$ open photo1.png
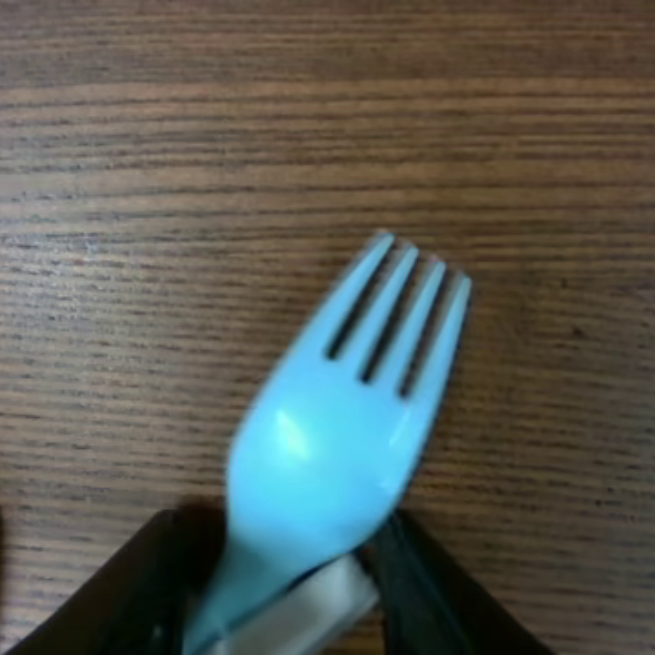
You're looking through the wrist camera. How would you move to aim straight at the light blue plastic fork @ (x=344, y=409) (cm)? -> right by 1.0 and up by 2.0
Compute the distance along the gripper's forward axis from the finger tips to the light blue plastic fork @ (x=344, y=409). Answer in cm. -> 0.7
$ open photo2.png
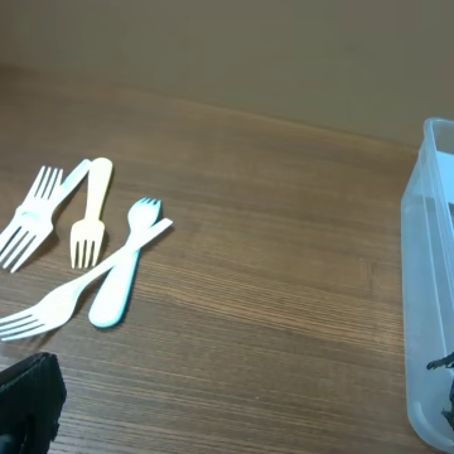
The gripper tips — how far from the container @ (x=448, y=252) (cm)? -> 19.3
